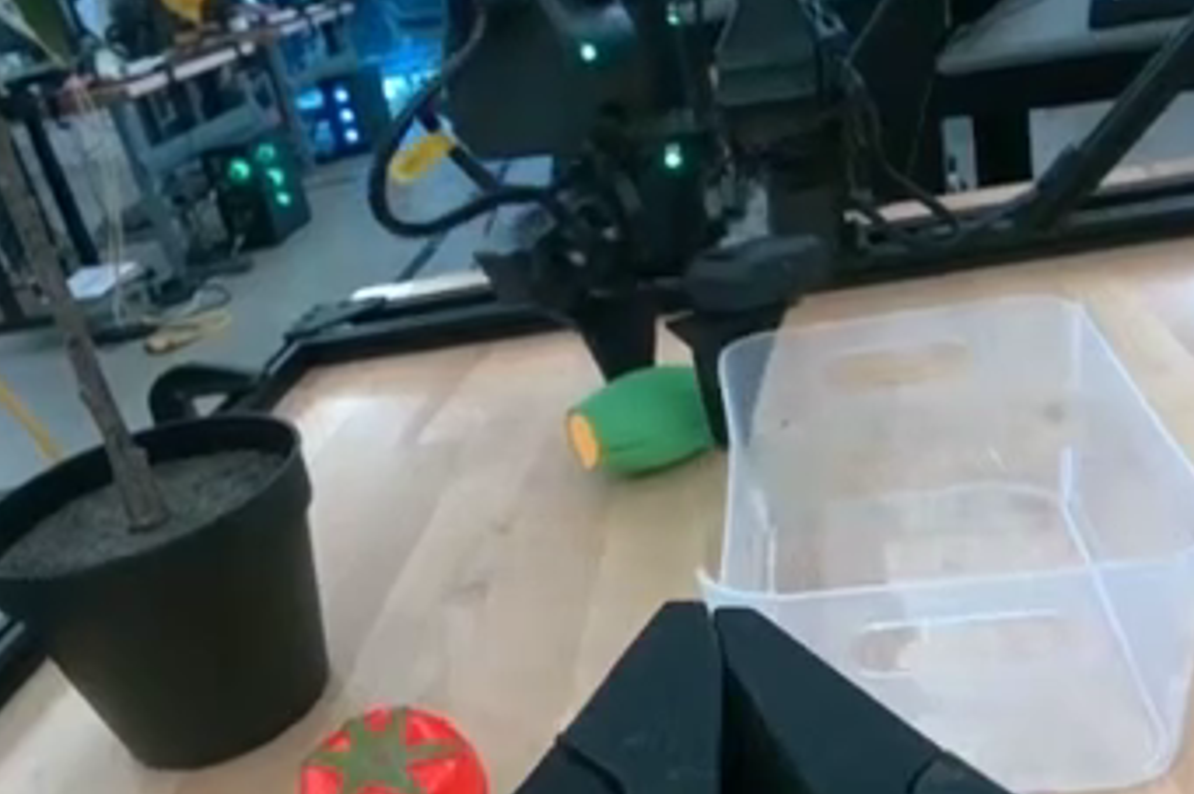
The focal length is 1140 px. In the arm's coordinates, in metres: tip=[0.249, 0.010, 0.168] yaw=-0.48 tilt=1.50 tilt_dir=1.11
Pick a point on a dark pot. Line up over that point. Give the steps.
Dark pot: at (176, 627)
Spot straight below the gripper: below the picture
Offset right in the picture ≈ -0.184 m
Offset up in the picture ≈ 0.229 m
Picture right, in the arm's axes = (cos(yaw), sin(yaw)) = (cos(-0.48), sin(-0.48)) = (0.887, -0.462)
Picture up, in the arm's axes = (-sin(yaw), cos(yaw)) = (0.462, 0.887)
Move = offset right · picture right + offset up · picture up = -0.184 · (0.887, -0.462) + 0.229 · (0.462, 0.887) = (-0.057, 0.288) m
New position = tip + move = (0.249, 0.010) + (-0.057, 0.288) = (0.192, 0.298) m
Length of the move = √((-0.057)² + 0.288²) = 0.294 m
Already lined up (within 0.02 m)? 0.294 ≥ 0.02, so no
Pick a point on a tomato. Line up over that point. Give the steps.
Tomato: at (393, 771)
Spot straight below the gripper: below the picture
Offset right in the picture ≈ -0.104 m
Offset up in the picture ≈ 0.169 m
Picture right, in the arm's axes = (cos(yaw), sin(yaw)) = (cos(-0.48), sin(-0.48)) = (0.887, -0.462)
Picture up, in the arm's axes = (-sin(yaw), cos(yaw)) = (0.462, 0.887)
Move = offset right · picture right + offset up · picture up = -0.104 · (0.887, -0.462) + 0.169 · (0.462, 0.887) = (-0.014, 0.198) m
New position = tip + move = (0.249, 0.010) + (-0.014, 0.198) = (0.235, 0.208) m
Length of the move = √((-0.014)² + 0.198²) = 0.198 m
Already lined up (within 0.02 m)? 0.198 ≥ 0.02, so no
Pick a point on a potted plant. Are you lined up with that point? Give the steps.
Potted plant: at (138, 550)
Spot straight below the gripper: below the picture
Offset right in the picture ≈ -0.183 m
Offset up in the picture ≈ 0.226 m
Picture right, in the arm's axes = (cos(yaw), sin(yaw)) = (cos(-0.48), sin(-0.48)) = (0.887, -0.462)
Picture up, in the arm's axes = (-sin(yaw), cos(yaw)) = (0.462, 0.887)
Move = offset right · picture right + offset up · picture up = -0.183 · (0.887, -0.462) + 0.226 · (0.462, 0.887) = (-0.058, 0.285) m
New position = tip + move = (0.249, 0.010) + (-0.058, 0.285) = (0.191, 0.295) m
Length of the move = √((-0.058)² + 0.285²) = 0.291 m
Lined up (within 0.02 m)? 0.291 ≥ 0.02, so no
